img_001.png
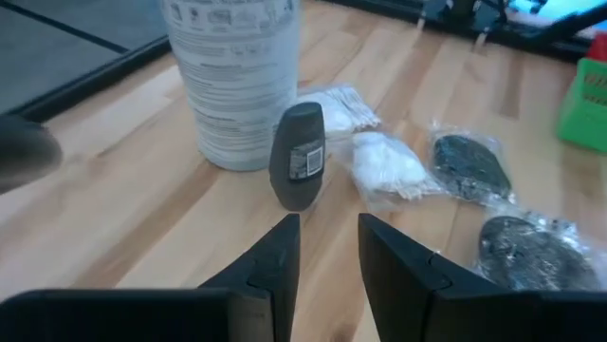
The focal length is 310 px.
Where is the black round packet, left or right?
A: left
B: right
B
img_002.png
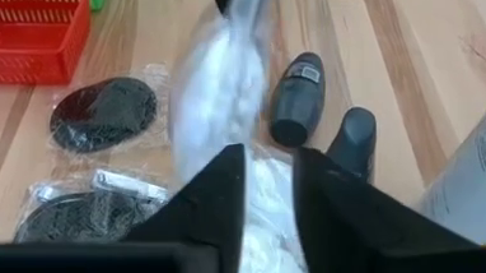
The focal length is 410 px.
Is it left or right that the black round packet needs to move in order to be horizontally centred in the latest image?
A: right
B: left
A
